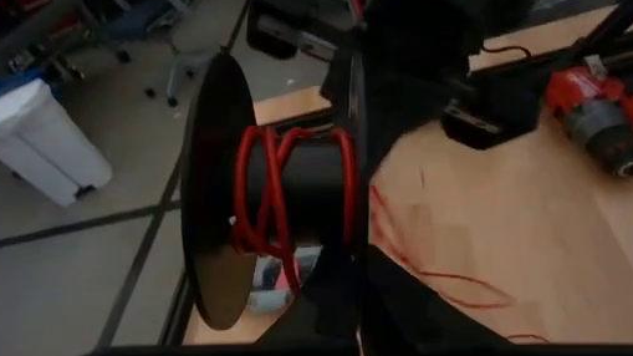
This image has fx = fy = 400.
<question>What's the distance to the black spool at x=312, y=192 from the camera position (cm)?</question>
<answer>Approx. 10.9 centimeters</answer>
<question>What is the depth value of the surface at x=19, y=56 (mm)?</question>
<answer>Approx. 3346 millimeters</answer>
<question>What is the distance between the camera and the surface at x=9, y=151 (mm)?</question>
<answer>Approx. 2109 millimeters</answer>
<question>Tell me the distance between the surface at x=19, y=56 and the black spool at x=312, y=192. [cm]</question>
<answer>Approx. 417.0 centimeters</answer>
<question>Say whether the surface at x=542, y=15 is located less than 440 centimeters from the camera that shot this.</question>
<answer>Yes</answer>
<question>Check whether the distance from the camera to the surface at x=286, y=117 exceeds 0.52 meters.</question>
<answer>Yes</answer>
